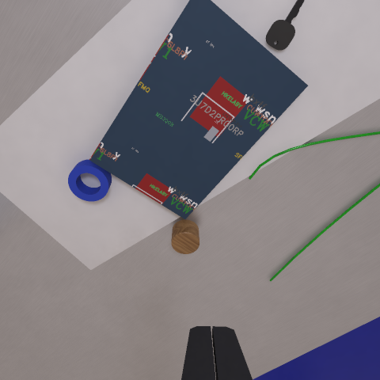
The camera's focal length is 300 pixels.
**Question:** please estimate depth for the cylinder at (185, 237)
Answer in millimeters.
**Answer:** 412 millimeters

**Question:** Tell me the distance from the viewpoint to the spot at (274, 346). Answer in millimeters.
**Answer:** 582 millimeters

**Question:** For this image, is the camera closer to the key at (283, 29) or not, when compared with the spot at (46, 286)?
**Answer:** yes

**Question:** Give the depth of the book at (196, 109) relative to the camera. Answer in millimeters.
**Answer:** 341 millimeters

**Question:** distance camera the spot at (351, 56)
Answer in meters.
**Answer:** 0.33 meters

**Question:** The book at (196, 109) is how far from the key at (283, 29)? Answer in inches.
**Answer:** 5 inches

